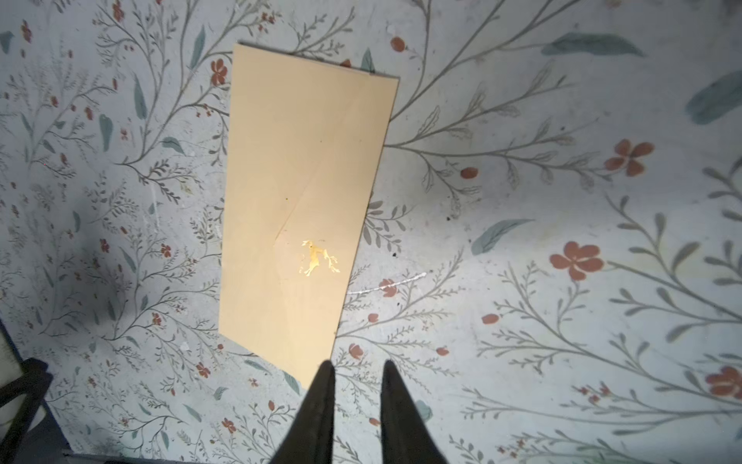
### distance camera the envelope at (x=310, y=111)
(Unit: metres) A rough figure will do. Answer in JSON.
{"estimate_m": 0.16}

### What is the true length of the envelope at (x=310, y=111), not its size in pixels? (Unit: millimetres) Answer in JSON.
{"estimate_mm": 217}

